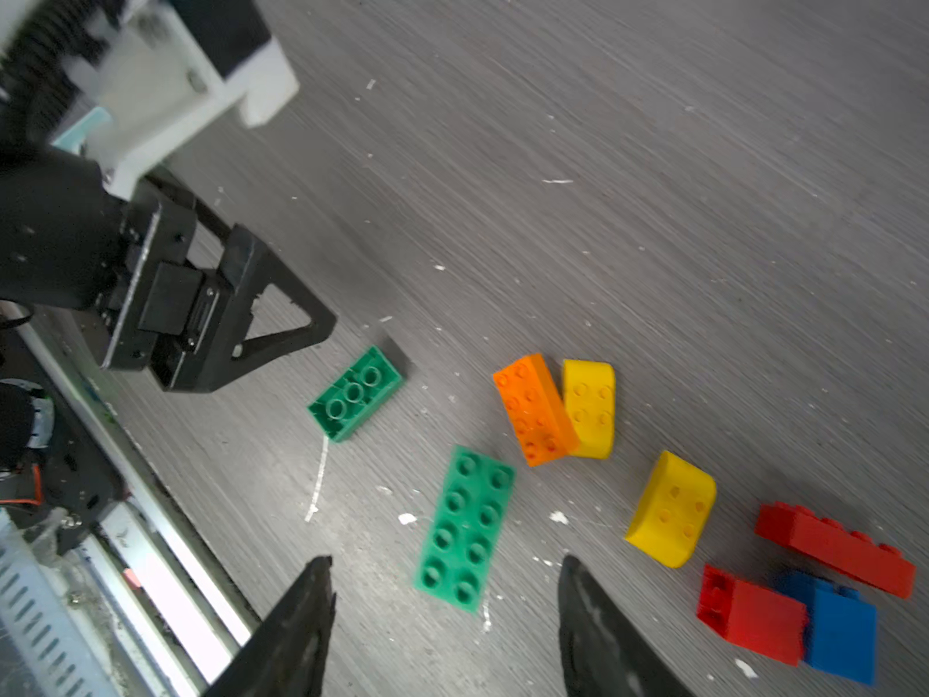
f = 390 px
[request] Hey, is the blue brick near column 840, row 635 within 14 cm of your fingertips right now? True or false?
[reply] False
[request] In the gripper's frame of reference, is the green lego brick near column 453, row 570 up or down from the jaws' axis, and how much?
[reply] Down by 7.7 cm
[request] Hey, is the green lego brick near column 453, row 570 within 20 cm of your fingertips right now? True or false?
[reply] True
